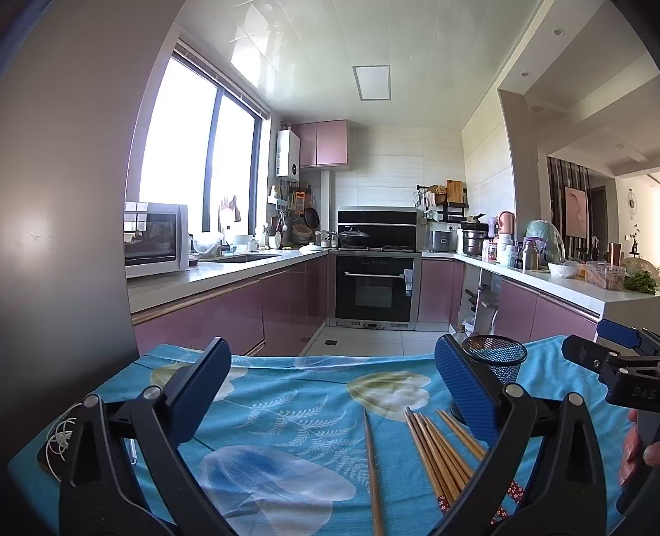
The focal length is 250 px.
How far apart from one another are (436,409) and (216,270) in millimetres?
943

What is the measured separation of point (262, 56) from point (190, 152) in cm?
91.8

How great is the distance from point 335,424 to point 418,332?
236.3cm

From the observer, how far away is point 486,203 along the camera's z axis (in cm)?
210.2

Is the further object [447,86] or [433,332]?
[433,332]

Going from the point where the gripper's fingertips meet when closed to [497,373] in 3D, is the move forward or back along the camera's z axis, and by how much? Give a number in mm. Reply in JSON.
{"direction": "forward", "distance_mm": 90}

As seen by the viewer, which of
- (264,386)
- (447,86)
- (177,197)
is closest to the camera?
(264,386)

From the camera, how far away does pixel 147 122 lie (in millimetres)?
892

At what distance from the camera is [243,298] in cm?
102.1

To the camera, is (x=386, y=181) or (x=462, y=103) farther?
(x=386, y=181)

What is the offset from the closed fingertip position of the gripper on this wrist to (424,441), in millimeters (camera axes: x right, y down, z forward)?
(105, 164, 93)

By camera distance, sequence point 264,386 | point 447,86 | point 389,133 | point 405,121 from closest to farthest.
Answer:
point 264,386
point 447,86
point 405,121
point 389,133

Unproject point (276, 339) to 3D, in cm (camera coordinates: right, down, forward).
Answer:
(-31.6, 41.7, 137.8)

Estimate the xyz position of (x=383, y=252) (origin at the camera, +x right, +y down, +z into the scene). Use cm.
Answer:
(49.4, -12.9, 240.4)

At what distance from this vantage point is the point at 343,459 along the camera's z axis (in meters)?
0.21

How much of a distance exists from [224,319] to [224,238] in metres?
0.91

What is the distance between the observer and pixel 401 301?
2432mm

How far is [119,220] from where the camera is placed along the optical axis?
0.35 m

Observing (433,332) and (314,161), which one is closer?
(433,332)

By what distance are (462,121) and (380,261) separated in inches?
75.16

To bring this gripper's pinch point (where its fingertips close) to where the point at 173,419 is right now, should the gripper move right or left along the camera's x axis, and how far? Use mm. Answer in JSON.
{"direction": "left", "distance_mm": 50}

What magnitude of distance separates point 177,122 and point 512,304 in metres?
2.24

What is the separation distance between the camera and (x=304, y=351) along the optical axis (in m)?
1.91

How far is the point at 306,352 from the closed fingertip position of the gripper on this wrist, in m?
1.96

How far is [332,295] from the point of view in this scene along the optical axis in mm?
2564

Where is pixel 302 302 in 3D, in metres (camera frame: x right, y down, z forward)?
(-0.219, 0.266, 1.858)

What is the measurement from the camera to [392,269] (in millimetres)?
2406
